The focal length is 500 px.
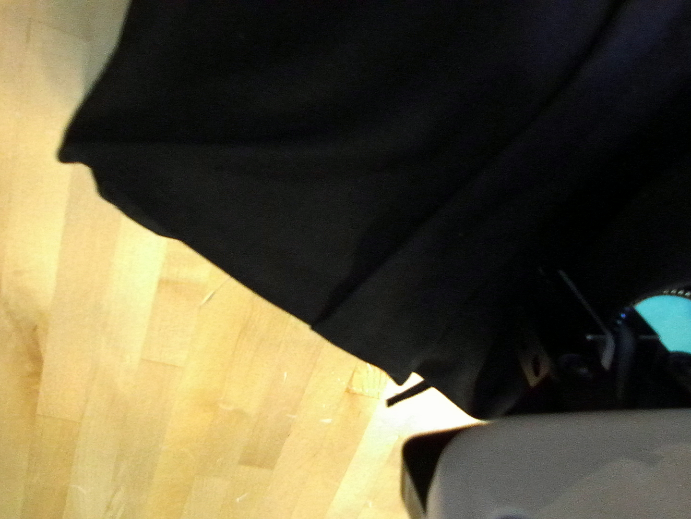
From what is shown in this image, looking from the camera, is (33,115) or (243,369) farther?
(243,369)

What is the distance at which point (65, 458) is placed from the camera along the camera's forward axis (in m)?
0.370

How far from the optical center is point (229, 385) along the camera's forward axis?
0.358 m

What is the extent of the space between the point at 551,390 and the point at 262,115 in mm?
148

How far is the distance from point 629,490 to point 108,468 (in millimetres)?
397

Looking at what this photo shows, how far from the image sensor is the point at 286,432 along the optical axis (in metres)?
0.380

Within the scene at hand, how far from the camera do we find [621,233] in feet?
0.483

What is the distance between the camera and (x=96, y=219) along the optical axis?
0.301m

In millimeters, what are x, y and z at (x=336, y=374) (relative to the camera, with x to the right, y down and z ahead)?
(-6, 83, 363)

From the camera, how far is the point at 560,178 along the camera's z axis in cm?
17.3

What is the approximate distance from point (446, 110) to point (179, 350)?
0.814ft

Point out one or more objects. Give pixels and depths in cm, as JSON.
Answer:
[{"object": "bag", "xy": [291, 193], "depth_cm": 20.6}]

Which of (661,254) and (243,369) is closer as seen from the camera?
(661,254)

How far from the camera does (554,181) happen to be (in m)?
0.174

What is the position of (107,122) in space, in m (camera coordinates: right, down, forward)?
(-0.102, -0.059, 0.223)

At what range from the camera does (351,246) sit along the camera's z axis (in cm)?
20.6

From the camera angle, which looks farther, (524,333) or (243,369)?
(243,369)

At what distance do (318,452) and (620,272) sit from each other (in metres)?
0.308
